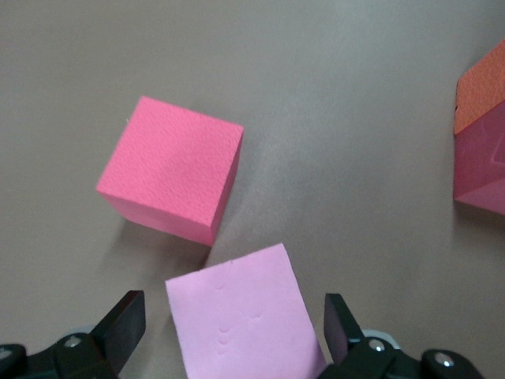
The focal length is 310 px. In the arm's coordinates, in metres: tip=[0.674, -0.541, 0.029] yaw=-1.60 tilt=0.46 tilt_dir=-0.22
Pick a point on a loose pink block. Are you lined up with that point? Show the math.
Loose pink block: at (245, 320)
Going straight down, the gripper lands at: (235, 308)
Gap right in the image ≈ 0.003 m
Gap up in the image ≈ -0.005 m
Image right, in the arm's axes = (cos(yaw), sin(yaw)) = (cos(-1.60), sin(-1.60)) = (-0.029, -1.000)
Image up, in the arm's axes = (-sin(yaw), cos(yaw)) = (1.000, -0.029)
Move = gap right * image right + gap up * image up = 0.003 * (-0.029, -1.000) + (-0.005) * (1.000, -0.029) = (-0.005, -0.003) m
New position = tip + move = (0.674, -0.541) + (-0.005, -0.003) = (0.669, -0.544) m
Distance to move = sqrt((-0.005)^2 + (-0.003)^2) = 0.006 m
Lined up (within 0.02 m)? 0.006 < 0.02, so yes
